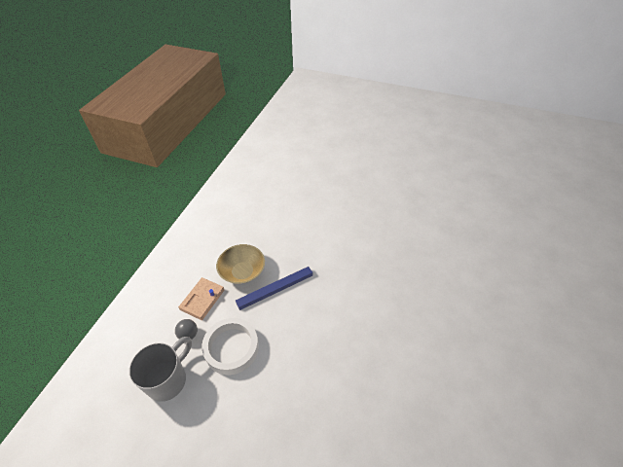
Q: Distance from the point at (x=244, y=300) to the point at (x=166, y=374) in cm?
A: Approximately 18.6 centimetres
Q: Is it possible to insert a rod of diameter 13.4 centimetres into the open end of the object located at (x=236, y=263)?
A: No
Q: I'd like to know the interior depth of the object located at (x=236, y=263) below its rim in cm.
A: Approximately 2.6 centimetres
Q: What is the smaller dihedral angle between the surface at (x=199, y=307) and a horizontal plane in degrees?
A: Approximately 0 degrees
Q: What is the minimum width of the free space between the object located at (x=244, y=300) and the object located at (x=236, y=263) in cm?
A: Approximately 2.2 centimetres
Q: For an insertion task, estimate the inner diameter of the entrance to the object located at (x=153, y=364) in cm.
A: Approximately 7.2 centimetres
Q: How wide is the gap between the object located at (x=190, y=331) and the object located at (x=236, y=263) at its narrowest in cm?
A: Approximately 9.7 centimetres
